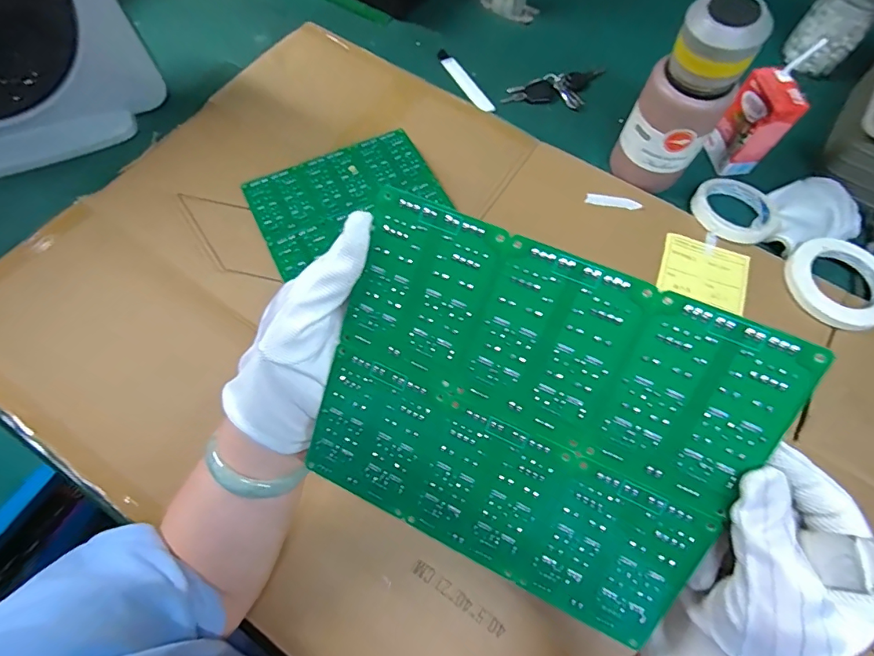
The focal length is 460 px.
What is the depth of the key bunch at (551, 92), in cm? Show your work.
Endpoints: (501, 101), (603, 72)
True span ≈ 15.3 cm
Span in pixels = √((603 - 501)² + (101 - 72)²) = 106 px
Depth = focal length · true span / span in pixels = 460 · 15.3 / 106 = 66.4 cm
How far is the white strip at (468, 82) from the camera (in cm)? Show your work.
Endpoints: (439, 50), (491, 112)
True span ≈ 11.7 cm
Span in pixels = √((491 - 439)² + (112 - 50)²) = 81 px
Depth = focal length · true span / span in pixels = 460 · 11.7 / 81 = 66.4 cm
